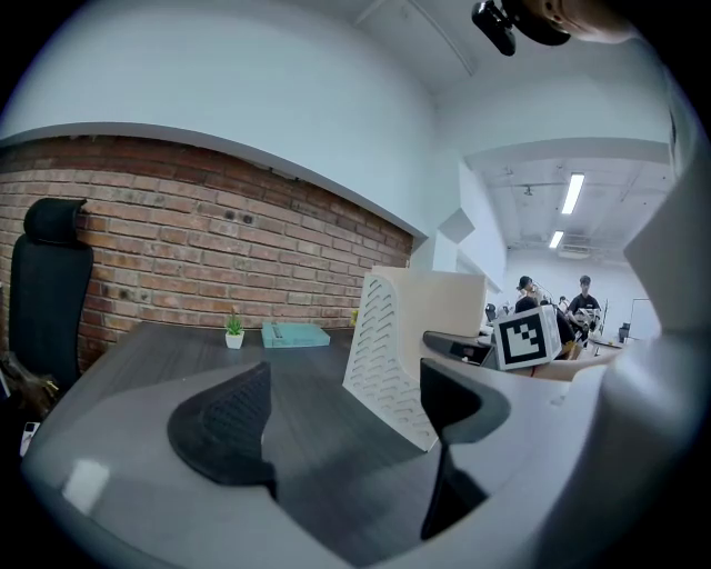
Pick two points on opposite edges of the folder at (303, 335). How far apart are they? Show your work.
Real size ≈ 25.4 cm
Edges: (262, 335), (328, 335)
Apparent size = 328 − 262 = 66 px
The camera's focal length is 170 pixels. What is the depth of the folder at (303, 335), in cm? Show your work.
Depth = focal length × real size ÷ apparent size = 170 × 25.4 ÷ 66 = 65.4 cm
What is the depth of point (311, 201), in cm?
72.1
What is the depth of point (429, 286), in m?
0.277
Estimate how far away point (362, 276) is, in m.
0.959
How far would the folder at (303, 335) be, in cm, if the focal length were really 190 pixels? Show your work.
Depth = focal length × real size ÷ apparent size = 190 × 25.4 ÷ 66 = 73.1 cm
